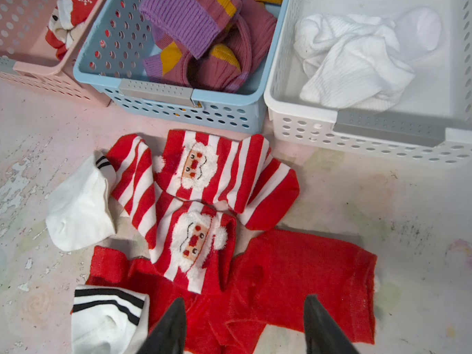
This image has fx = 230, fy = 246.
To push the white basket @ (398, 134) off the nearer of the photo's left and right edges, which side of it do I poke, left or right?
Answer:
left
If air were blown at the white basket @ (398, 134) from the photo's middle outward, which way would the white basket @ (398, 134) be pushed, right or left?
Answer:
right
